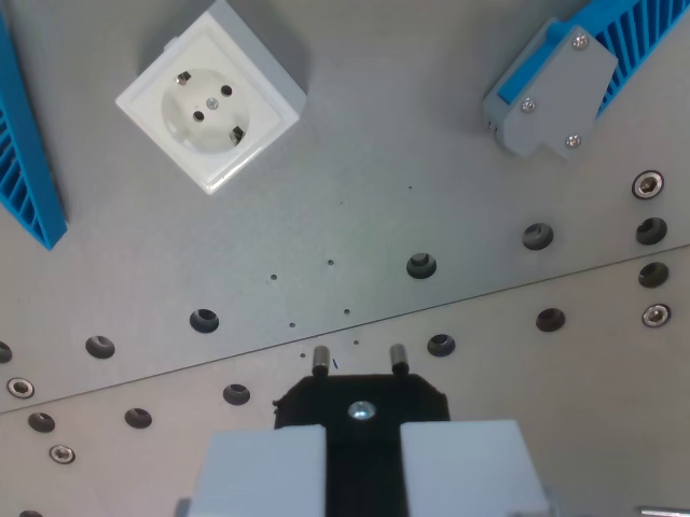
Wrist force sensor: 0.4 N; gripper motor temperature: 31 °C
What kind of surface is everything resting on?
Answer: It is a flat grey metal-looking surface with round holes and a few bolts in it.
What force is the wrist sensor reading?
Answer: 0.4 N
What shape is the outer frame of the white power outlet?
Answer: The outer frame is square.
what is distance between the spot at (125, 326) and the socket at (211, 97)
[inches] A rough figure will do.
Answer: 7 inches
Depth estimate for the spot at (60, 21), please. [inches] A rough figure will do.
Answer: 13 inches
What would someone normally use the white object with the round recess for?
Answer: It is a power outlet, normally used for plugging in electrical devices.
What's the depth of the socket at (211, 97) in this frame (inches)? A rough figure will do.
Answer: 12 inches
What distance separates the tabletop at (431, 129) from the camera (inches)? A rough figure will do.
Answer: 14 inches
